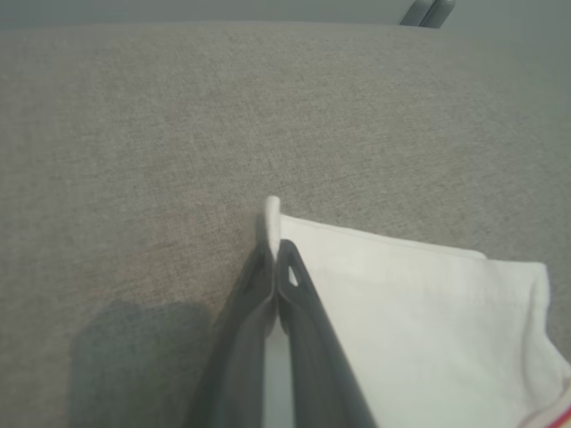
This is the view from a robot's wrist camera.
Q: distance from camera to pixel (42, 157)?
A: I'd say 9.5 centimeters.
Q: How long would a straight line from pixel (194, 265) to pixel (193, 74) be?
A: 9.3 centimeters
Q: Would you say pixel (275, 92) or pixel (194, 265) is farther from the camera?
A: Pixel (275, 92) is the more distant one.
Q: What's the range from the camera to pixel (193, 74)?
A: Looks like 13.8 centimeters.
